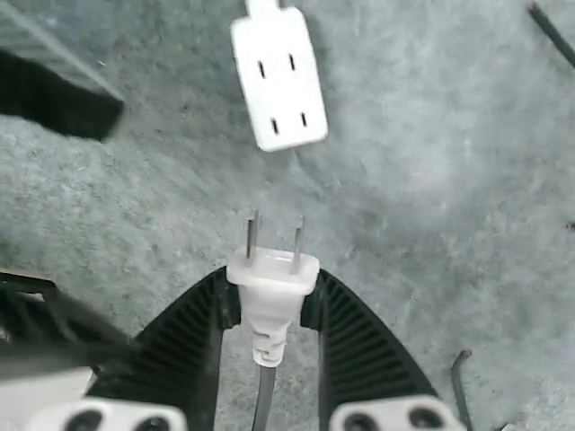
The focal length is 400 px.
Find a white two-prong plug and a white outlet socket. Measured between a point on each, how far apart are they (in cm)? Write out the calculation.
White two-prong plug: pixel (271, 270), depth ≈ 12.7 cm
White outlet socket: pixel (279, 85), depth ≈ 16.0 cm
Gap across the image ≈ 6.9 cm
Depth gap = 16.0 − 12.7 = 3.3 cm
Straight-line distance = √(gap across the image² + depth gap²) = √(6.9² + 3.3²) = 7.6 cm
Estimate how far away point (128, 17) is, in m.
0.164
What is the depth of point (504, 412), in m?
0.264
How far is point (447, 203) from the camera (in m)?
0.201
